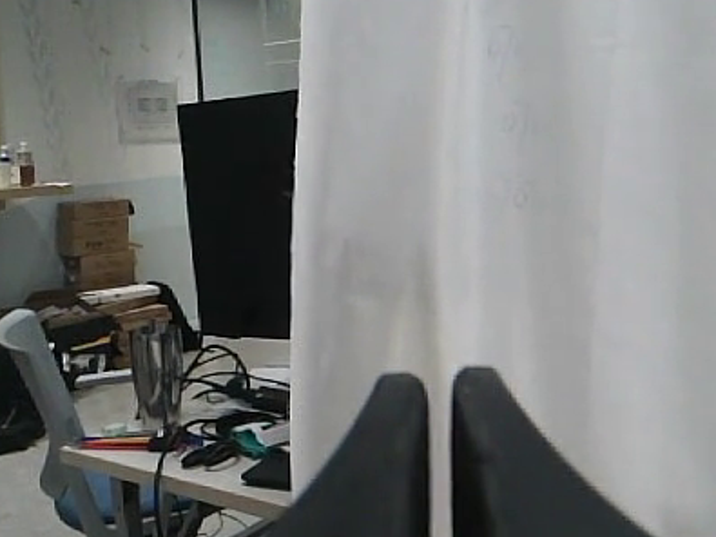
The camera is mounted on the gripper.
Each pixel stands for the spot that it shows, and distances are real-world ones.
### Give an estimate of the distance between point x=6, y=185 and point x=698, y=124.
Around 4.11 m.

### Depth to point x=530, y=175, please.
Around 0.84 m.

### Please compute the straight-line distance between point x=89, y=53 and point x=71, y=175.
Around 0.67 m.

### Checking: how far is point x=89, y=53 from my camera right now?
Around 4.86 m.

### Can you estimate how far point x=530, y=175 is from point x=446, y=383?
Around 0.23 m.

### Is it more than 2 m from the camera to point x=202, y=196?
Nope.

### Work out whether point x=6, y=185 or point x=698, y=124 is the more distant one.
Point x=6, y=185.

